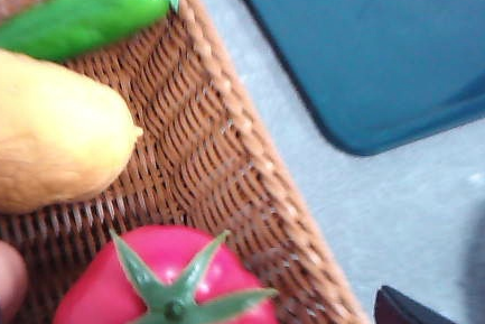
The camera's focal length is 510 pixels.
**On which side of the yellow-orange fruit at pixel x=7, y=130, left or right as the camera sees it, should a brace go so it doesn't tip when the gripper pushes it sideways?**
left

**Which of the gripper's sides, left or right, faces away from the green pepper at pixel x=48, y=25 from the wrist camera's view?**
right

